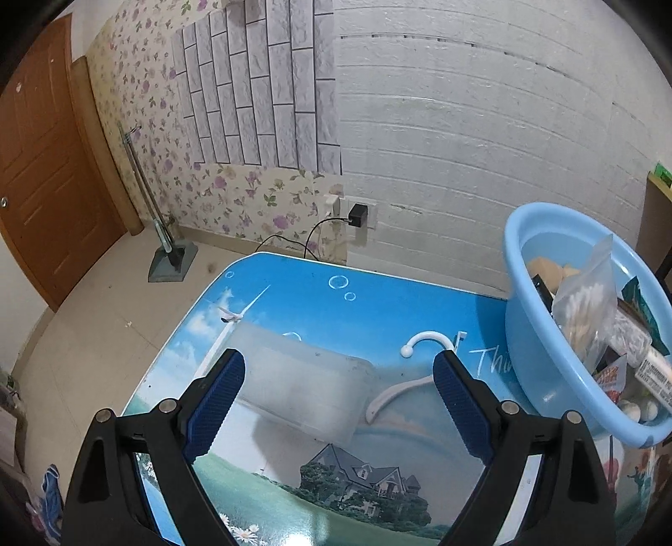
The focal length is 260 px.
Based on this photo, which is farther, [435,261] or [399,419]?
[435,261]

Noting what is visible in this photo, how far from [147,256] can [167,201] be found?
367mm

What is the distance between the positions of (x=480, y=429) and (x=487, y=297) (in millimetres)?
211

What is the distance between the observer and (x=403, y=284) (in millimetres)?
256

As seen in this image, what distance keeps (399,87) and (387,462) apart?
66.2 centimetres

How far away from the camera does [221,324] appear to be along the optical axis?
23.1 centimetres

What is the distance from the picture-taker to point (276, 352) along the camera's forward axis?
173mm

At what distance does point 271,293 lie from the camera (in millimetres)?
256

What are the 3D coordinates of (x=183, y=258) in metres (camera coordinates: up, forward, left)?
(0.108, 1.102, 0.754)

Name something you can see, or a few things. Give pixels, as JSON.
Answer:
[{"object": "white hanger", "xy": [397, 392]}, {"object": "clear box", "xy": [309, 389]}]

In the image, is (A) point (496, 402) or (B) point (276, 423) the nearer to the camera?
(A) point (496, 402)

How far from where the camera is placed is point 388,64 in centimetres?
42.6

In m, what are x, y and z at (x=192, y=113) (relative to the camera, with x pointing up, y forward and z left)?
(0.622, 0.697, 0.539)

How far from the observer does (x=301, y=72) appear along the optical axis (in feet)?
1.66

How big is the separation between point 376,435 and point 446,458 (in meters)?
0.06

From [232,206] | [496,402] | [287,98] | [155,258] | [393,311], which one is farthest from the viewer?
[155,258]

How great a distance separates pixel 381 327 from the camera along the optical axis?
0.22 metres

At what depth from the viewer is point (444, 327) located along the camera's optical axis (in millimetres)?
216
